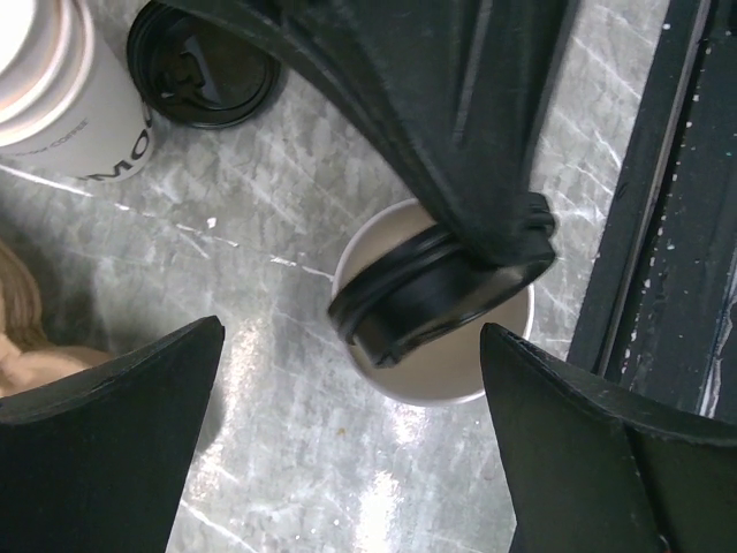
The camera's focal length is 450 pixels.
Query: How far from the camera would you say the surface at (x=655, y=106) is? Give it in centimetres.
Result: Around 32cm.
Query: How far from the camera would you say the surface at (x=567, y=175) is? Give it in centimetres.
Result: Around 31cm.
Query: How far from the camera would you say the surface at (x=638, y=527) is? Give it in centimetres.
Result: Around 7cm.
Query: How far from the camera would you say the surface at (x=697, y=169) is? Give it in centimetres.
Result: Around 32cm.
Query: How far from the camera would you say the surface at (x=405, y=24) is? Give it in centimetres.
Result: Around 10cm.
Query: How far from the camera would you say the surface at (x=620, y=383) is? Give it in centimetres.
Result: Around 31cm.
